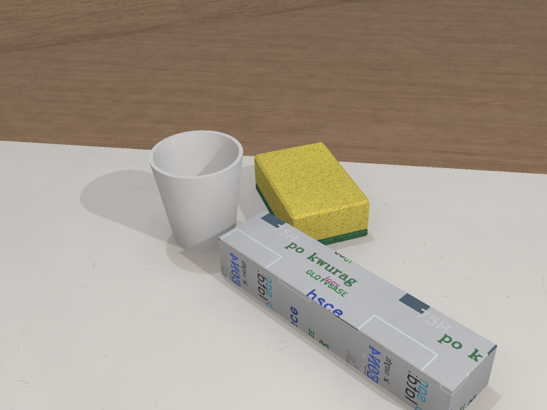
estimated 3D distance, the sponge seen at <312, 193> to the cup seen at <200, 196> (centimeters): 9.3
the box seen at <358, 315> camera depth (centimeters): 40.6
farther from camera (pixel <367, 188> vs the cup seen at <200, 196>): pixel <367, 188>
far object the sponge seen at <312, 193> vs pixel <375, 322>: sponge seen at <312, 193>
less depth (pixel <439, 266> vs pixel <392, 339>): pixel <392, 339>
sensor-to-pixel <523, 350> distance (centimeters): 42.6
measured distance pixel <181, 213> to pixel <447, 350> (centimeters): 21.5
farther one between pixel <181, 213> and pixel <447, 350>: pixel <181, 213>
